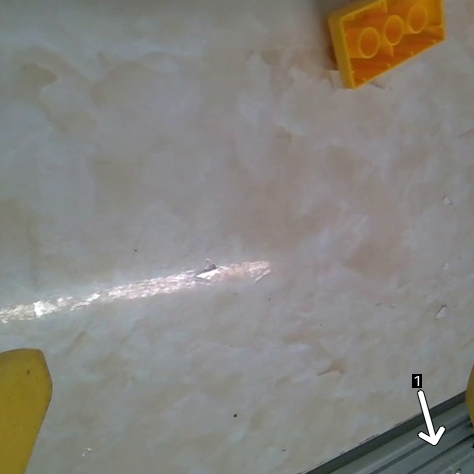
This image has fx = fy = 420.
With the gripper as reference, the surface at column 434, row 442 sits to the right.
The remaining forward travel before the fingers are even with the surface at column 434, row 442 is 7.9 in.
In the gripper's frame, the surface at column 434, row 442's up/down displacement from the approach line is 11.7 in down.
